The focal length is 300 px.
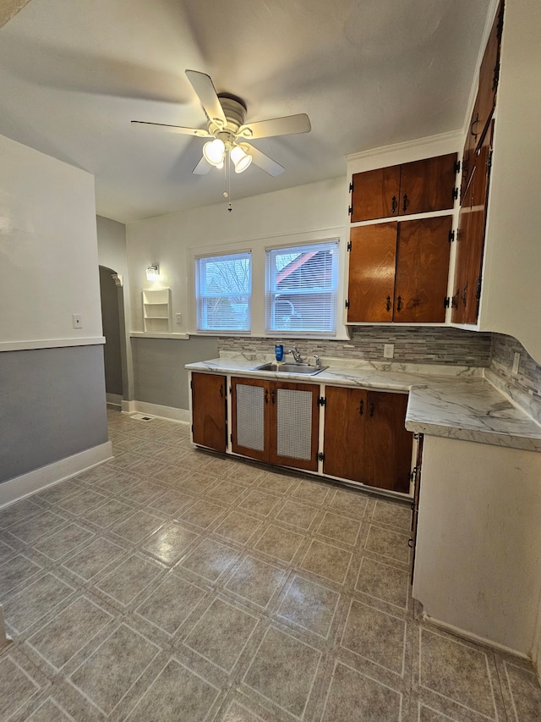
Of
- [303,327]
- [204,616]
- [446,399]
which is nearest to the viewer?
[204,616]

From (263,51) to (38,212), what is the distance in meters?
2.00

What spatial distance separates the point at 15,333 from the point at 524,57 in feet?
10.4

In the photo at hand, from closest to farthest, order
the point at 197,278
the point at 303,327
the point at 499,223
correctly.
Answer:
the point at 499,223 → the point at 303,327 → the point at 197,278

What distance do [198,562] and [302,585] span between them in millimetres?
585

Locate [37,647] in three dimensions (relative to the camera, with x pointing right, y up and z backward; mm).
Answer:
(-968, -1188, -1229)

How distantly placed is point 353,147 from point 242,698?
3157 mm

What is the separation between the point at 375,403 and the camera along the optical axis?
2.19 m

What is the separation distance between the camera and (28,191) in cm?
224

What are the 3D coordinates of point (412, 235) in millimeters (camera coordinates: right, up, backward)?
(1062, 933, -2205)

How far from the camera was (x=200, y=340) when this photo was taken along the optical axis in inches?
147

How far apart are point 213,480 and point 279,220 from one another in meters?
2.59

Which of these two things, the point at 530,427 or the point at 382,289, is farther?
the point at 382,289

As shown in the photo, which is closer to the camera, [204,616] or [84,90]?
[204,616]

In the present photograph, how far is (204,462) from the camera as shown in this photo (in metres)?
2.87

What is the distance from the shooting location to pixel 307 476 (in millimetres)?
2594

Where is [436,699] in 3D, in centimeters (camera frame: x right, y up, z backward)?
(60, -122, -106)

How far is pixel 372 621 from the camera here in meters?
1.34

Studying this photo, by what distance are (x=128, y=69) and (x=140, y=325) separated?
3004mm

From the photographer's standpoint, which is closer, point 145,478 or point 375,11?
point 375,11

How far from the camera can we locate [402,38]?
137 cm

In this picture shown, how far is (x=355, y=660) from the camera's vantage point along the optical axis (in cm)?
118

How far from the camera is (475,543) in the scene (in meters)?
1.23
